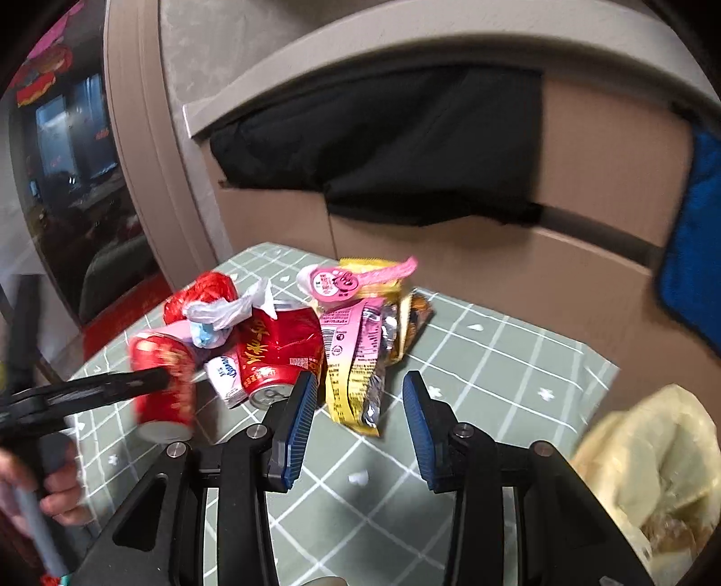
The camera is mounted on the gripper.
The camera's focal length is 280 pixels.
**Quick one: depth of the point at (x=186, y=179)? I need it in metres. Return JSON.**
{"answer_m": 0.611}

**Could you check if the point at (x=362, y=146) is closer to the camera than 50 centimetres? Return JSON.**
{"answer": true}

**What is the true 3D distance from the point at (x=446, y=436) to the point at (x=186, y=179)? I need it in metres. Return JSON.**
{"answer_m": 0.838}

